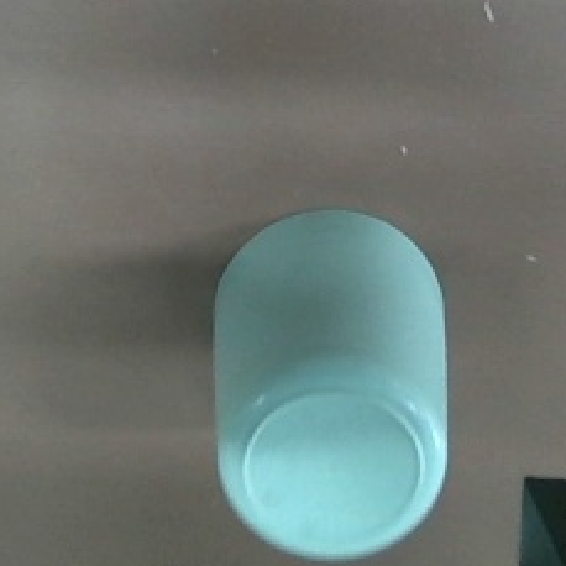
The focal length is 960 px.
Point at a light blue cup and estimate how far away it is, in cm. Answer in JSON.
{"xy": [332, 384], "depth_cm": 22.6}
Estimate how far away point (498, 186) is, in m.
0.300
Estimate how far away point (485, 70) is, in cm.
29.0
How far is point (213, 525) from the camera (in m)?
0.335
